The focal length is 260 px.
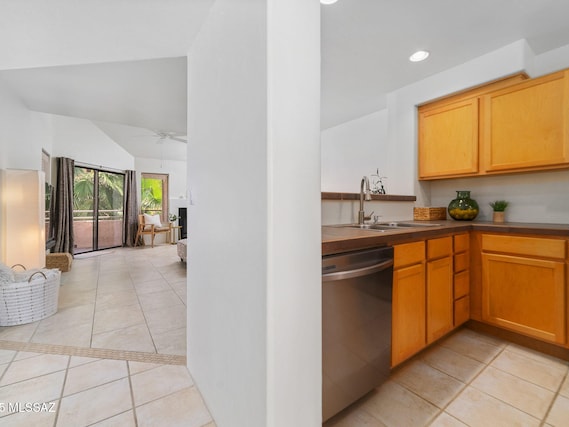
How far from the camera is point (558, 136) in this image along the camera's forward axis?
198 centimetres

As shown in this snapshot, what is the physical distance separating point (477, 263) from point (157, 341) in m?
2.66

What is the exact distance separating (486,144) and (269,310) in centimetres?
262

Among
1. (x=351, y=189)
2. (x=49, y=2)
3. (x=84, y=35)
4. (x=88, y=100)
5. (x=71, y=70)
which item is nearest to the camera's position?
(x=49, y=2)

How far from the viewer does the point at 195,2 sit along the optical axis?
3.97 ft

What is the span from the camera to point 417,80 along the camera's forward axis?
2742 mm

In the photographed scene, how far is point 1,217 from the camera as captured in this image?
2557mm

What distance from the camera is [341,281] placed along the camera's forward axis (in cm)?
117

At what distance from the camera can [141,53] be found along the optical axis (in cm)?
166

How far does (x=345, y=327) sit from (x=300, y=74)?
1085mm

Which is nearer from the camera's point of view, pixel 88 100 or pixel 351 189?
pixel 88 100

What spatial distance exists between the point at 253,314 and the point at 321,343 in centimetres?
33

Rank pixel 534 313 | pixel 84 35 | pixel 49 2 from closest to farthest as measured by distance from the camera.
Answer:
pixel 49 2, pixel 84 35, pixel 534 313

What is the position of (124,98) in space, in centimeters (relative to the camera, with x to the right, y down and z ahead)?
(-172, -124, 282)

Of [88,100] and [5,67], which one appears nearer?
[5,67]

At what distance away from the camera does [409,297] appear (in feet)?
5.13

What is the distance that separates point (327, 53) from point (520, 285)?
2.41 meters

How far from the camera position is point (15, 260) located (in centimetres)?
269

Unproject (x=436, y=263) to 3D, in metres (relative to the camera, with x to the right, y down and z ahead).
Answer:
(1.05, 0.35, 1.77)

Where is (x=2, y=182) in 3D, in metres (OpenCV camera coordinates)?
(-2.72, -0.30, 2.54)

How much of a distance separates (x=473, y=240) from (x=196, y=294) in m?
2.18

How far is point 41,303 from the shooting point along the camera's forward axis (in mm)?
2452

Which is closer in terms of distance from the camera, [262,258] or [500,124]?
[262,258]
